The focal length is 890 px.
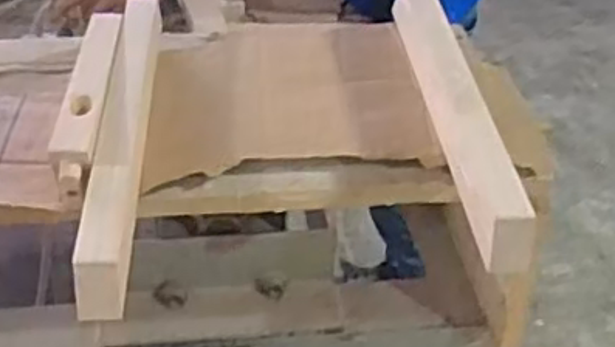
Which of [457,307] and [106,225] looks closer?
[106,225]

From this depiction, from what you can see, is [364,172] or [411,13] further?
[411,13]

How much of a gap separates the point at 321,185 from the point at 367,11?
2.807 feet

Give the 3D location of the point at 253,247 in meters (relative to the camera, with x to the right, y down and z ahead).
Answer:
(-0.056, 0.076, 0.920)

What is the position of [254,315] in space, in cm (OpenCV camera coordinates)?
(-5.4, 14.5, 90.7)

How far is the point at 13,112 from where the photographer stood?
81.5 cm

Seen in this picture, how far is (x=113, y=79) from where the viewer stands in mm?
767

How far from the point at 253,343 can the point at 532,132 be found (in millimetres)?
343

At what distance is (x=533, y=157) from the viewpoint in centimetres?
79.1

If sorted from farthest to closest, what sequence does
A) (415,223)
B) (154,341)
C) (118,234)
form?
(415,223), (154,341), (118,234)

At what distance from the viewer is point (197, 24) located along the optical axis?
139.5 centimetres

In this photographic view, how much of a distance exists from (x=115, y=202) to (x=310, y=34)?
1.351ft

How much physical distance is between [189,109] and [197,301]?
21.0 cm

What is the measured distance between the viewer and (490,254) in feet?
2.09

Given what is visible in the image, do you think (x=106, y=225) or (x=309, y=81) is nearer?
(x=106, y=225)

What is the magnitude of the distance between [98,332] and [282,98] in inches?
11.75

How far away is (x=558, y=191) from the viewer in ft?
8.40

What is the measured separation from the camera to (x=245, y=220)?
2.969 ft

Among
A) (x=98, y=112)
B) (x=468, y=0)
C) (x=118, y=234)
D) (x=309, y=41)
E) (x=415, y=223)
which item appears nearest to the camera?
(x=118, y=234)

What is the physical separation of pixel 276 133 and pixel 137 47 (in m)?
0.16

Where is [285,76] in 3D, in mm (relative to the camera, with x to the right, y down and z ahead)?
(-22, -97, 890)

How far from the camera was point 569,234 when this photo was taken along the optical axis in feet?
7.78

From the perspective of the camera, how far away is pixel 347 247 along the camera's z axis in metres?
2.38
